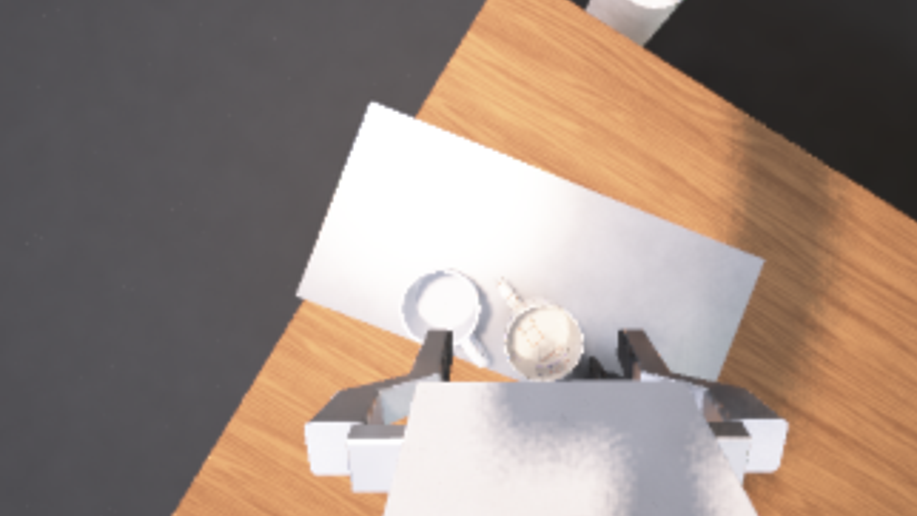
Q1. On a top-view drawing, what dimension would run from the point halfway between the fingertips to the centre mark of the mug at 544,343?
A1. 7.9 cm.

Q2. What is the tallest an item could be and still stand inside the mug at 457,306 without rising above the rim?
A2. 6.2 cm.

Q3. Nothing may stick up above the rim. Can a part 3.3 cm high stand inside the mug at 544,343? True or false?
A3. True.

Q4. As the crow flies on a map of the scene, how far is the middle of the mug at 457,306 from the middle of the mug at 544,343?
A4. 10.1 cm.

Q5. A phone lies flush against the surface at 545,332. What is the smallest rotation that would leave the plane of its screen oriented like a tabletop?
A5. 0 deg.

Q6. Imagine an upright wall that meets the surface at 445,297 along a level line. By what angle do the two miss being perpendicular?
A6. 0 deg.

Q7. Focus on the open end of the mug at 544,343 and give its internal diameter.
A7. 7.0 cm.

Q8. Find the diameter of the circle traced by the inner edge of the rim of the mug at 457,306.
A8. 6.9 cm.

